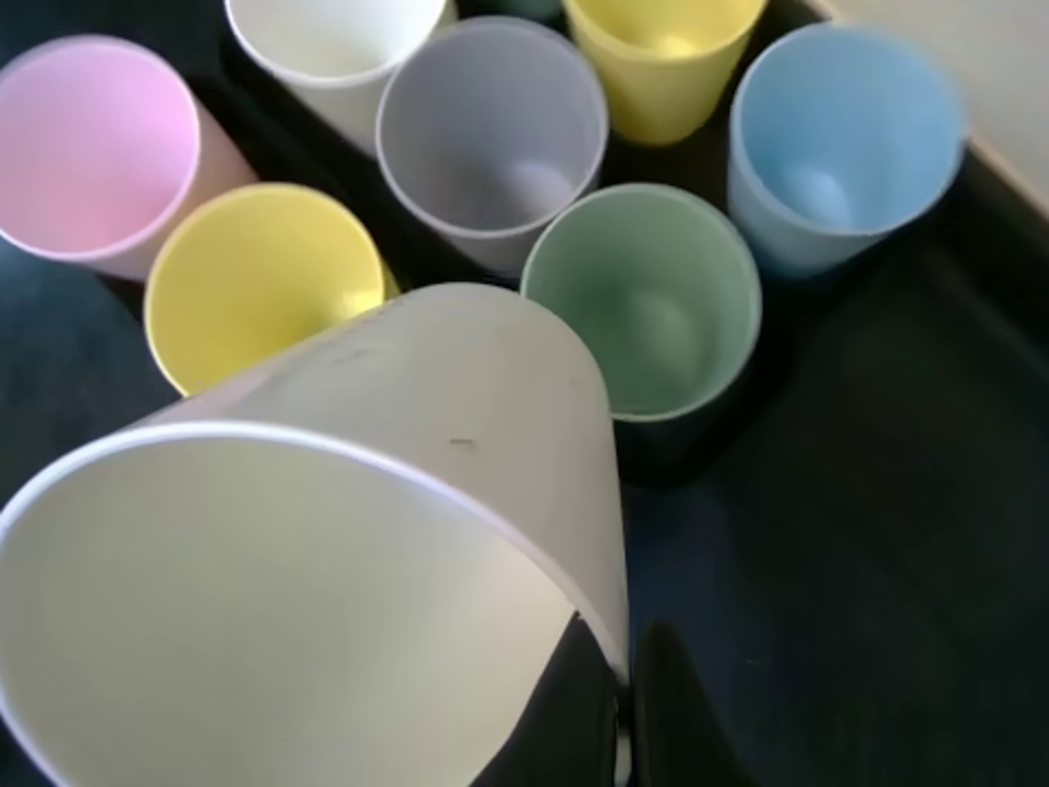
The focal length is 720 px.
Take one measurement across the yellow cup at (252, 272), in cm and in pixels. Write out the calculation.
Actual size ≈ 7.2 cm
Edges: (144, 324), (359, 221)
Apparent size = √((359 − 144)² + (324 − 221)²) = 238 px
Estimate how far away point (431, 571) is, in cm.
14.2
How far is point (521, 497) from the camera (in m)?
0.079
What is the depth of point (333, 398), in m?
0.080
